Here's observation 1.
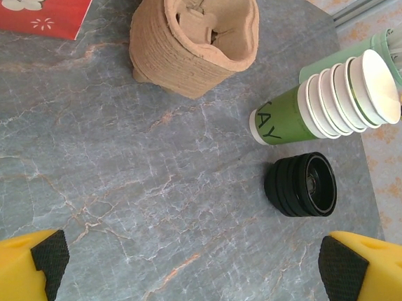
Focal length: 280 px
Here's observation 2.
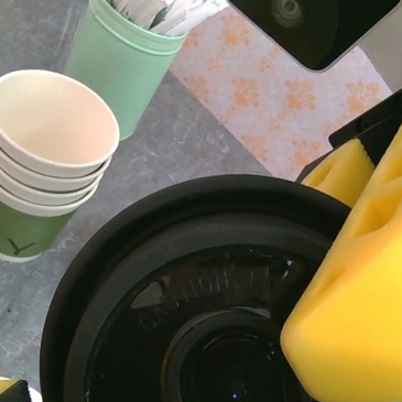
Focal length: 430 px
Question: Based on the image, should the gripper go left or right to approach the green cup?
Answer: left

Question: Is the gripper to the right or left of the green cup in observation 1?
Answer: left

